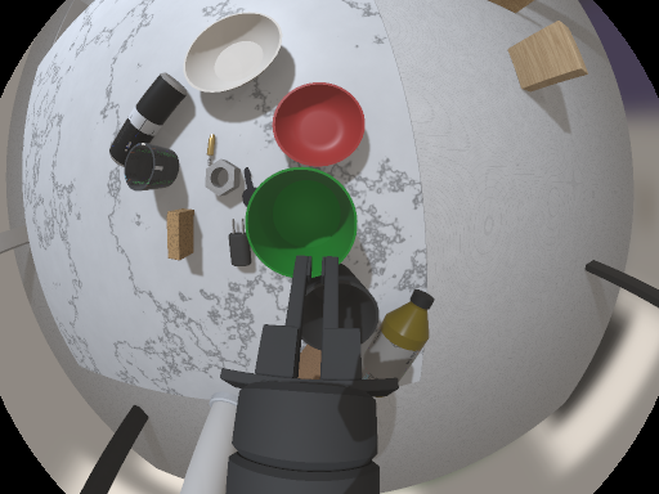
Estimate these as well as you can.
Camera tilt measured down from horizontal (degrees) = 75
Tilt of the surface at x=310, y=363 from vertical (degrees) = 0
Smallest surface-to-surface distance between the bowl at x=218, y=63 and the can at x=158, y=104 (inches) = 0.5
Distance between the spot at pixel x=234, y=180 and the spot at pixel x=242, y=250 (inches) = 3.3
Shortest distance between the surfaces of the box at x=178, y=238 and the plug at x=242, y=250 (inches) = 2.3
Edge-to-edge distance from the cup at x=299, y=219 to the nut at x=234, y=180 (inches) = 1.9
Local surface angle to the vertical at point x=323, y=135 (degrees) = 90
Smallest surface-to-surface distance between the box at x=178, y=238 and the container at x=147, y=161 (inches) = 1.5
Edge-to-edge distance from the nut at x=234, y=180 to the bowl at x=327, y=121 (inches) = 2.2
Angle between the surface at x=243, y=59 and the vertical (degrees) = 90
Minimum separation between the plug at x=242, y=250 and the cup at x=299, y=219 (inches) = 1.3
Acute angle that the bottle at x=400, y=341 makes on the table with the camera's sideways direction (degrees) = 70
